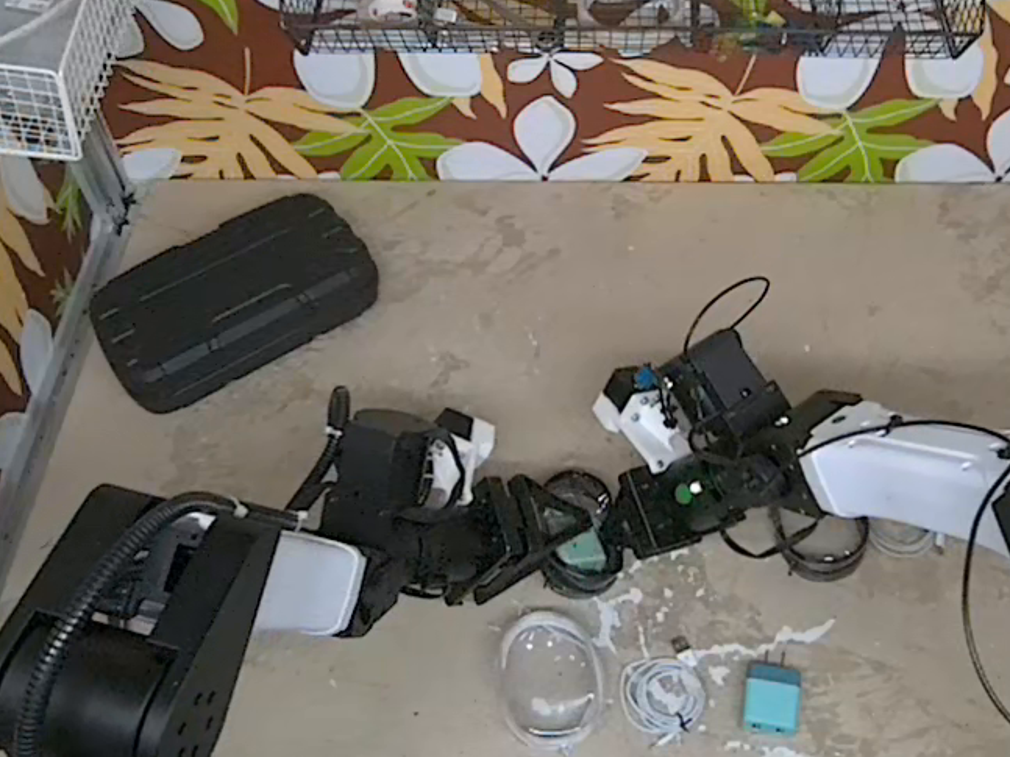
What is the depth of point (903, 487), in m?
0.647
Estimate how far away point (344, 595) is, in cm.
71.0
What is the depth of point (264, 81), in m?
1.157
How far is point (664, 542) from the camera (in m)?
0.864
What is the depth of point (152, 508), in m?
0.548
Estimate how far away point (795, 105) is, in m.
1.188
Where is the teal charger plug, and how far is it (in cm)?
(773, 696), 87.3 cm
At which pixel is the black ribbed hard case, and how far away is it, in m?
(286, 270), 1.080 m
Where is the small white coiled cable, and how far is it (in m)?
(667, 696), 0.891 m
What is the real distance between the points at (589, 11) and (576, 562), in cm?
46.3
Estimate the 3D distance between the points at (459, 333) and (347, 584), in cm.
43.4
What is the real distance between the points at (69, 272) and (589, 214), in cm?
54.9
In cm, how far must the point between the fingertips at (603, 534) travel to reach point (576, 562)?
4.2
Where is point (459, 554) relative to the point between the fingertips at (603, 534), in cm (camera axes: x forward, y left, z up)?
-10.9, 10.7, 0.7
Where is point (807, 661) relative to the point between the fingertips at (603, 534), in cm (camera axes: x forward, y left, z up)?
-4.7, -16.4, -9.2
